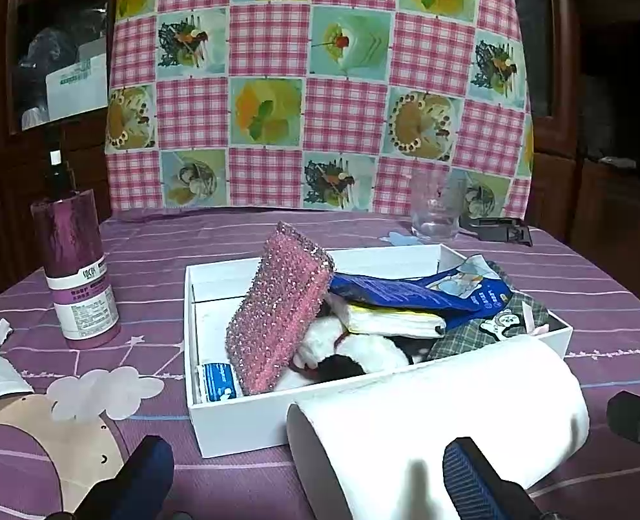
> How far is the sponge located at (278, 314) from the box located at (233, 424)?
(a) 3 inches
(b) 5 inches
a
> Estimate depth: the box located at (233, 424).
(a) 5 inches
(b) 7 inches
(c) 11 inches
b
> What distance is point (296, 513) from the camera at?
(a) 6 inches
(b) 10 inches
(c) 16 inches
a
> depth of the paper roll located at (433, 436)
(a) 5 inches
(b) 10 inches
a
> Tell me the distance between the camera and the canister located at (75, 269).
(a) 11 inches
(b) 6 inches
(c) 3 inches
a
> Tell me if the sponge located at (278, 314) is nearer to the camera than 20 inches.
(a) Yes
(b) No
a
